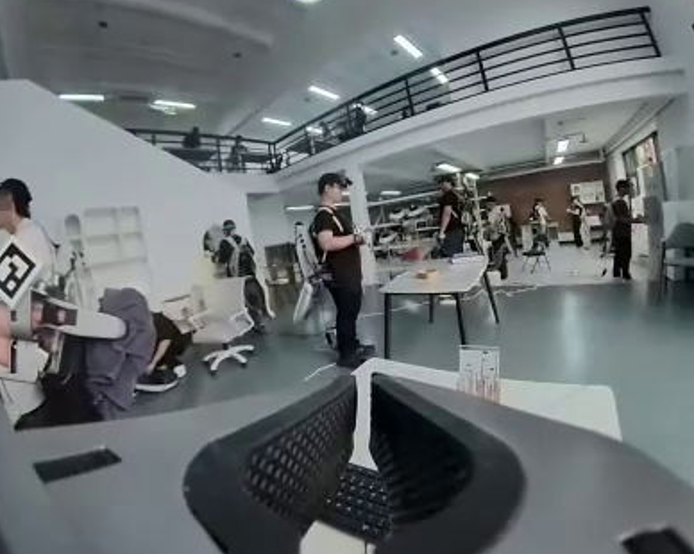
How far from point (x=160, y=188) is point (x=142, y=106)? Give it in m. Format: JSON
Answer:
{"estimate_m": 2.80}
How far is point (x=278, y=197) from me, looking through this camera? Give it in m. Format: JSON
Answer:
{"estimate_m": 5.51}
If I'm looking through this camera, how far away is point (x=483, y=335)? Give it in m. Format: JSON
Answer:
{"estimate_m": 2.36}
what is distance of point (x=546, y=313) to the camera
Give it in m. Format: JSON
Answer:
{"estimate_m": 2.47}
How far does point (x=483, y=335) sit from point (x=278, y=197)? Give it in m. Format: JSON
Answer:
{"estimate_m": 4.75}
